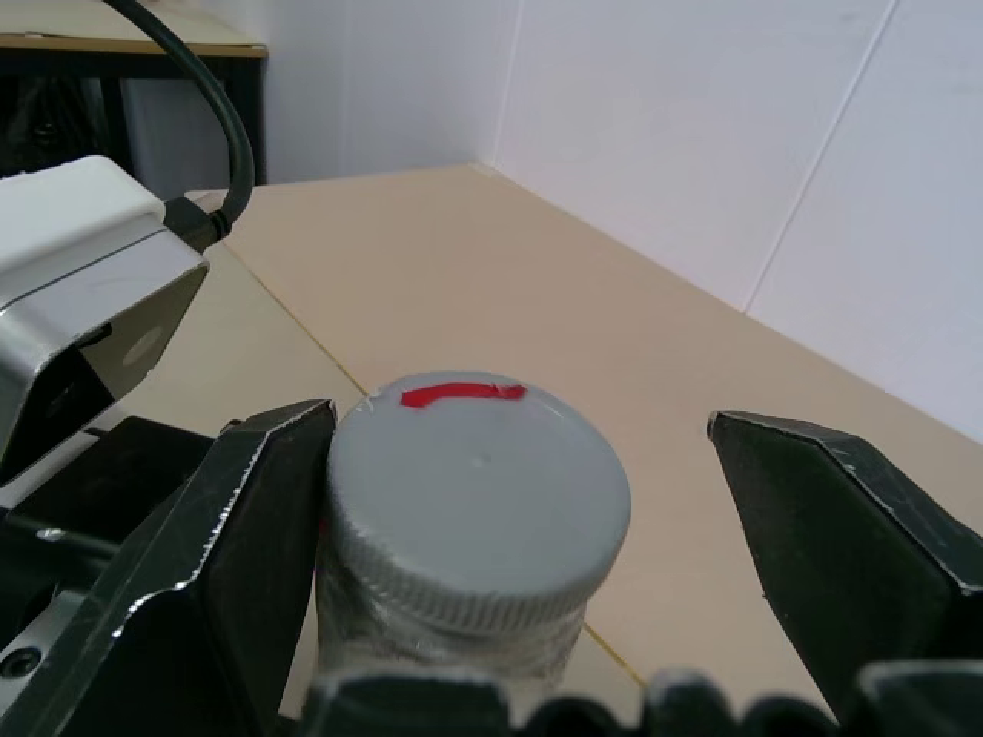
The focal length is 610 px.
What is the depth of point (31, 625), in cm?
10.4
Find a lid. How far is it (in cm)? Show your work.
Pixel: (475, 499)
Edge pixels: (330, 502), (628, 502)
Span in the image = 628 - 330 = 298 px
Physical span ~ 4.1 cm
Depth = focal length * physical span / span in the image = 610 * 4.1 / 298 = 8.4 cm
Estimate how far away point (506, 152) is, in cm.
81.9
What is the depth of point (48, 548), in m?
0.111
